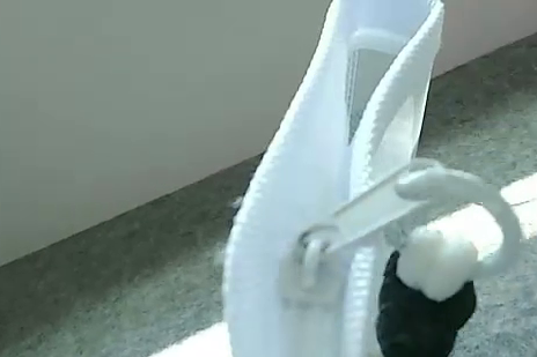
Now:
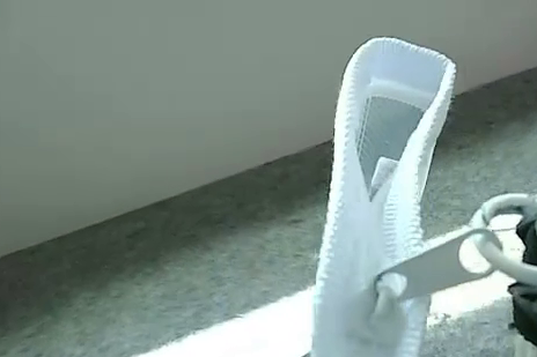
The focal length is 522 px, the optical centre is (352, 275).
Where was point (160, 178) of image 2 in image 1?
[153, 176]
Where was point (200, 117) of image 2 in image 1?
[190, 108]
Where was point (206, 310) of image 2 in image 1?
[206, 309]
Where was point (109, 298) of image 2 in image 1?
[107, 303]
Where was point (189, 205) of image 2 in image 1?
[185, 201]
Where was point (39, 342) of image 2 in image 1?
[39, 353]
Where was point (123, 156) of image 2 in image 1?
[113, 155]
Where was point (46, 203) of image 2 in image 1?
[39, 210]
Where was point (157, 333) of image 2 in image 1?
[158, 336]
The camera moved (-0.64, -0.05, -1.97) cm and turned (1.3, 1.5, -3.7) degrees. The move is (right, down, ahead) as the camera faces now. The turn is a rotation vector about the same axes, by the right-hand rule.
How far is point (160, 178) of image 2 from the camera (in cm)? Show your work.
Same point in image 1: (153, 176)
Lens distortion: small
Corrected for the turn = (153, 176) rotated by (-1.3, -1.5, 3.7) degrees = (145, 174)
Disparity in x = 145 - 160 = -15 px
Pixels from centre = 145 - 352 = -207 px
Depth = (focal length * move right - pixels from centre * move ahead) / disparity = (522 * (-0.64) - (-207) * (-1.97)) / (-15) = (-334.08 - 407.79) / (-15) = -741.87 / (-15) = 49.5 cm
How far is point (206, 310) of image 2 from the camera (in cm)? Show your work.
Same point in image 1: (206, 309)
Lens distortion: small
Corrected for the turn = (206, 309) rotated by (-1.3, -1.5, 3.7) degrees = (189, 311)
Disparity in x = 189 - 206 = -17 px
Pixels from centre = 189 - 352 = -163 px
Depth = (focal length * move right - pixels from centre * move ahead) / disparity = (522 * (-0.64) - (-163) * (-1.97)) / (-17) = (-334.08 - 321.11) / (-17) = -655.19 / (-17) = 38.5 cm
